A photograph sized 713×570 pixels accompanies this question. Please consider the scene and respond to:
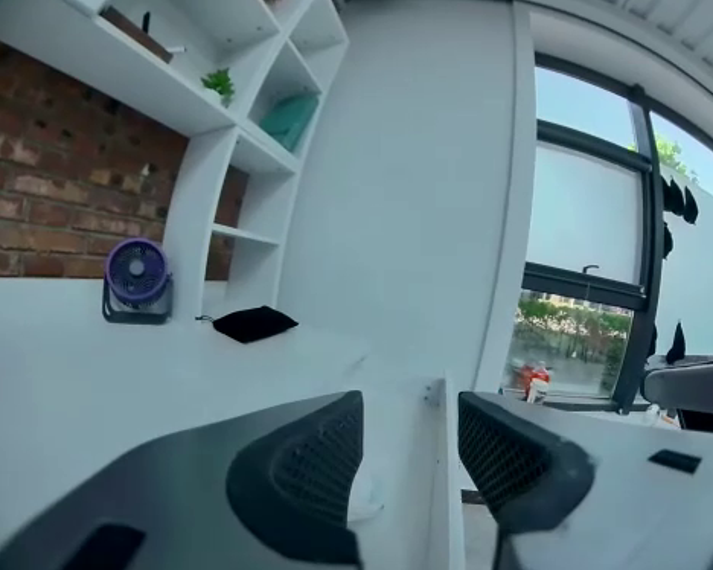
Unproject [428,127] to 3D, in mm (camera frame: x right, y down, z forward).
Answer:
(258, -628, 767)

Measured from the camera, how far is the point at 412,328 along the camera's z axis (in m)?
0.795

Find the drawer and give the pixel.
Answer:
(412, 503)

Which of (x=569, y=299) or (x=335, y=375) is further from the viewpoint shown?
(x=569, y=299)

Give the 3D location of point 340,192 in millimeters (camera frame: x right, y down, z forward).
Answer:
(-70, -352, 861)

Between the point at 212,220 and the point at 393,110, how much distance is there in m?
0.792

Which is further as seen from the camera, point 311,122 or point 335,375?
point 311,122

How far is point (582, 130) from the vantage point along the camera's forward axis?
0.785 meters

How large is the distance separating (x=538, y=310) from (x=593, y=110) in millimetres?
1411

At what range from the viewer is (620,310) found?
2.467ft

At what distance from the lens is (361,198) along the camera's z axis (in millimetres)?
838

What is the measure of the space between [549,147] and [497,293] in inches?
39.45

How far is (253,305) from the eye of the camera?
794mm

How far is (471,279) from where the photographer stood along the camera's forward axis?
73.7 centimetres

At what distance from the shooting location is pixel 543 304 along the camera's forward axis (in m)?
0.904

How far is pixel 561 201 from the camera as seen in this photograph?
861 millimetres

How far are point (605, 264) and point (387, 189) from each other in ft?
4.041
